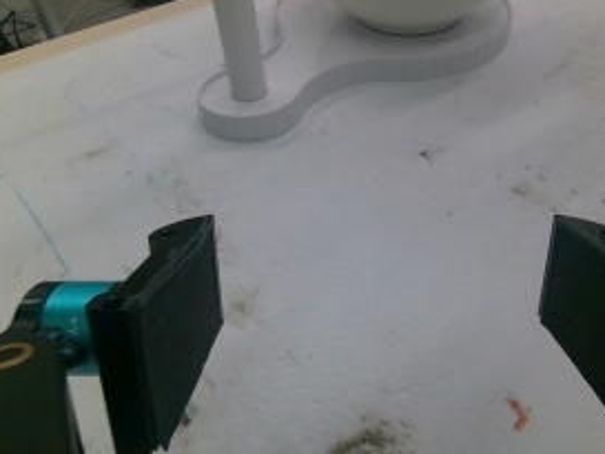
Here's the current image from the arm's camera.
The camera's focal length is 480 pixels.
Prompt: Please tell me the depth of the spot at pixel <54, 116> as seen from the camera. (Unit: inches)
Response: 11.5 inches

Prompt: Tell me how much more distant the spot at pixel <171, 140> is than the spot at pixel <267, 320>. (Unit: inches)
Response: 3.4 inches

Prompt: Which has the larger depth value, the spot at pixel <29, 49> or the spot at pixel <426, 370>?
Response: The spot at pixel <29, 49>

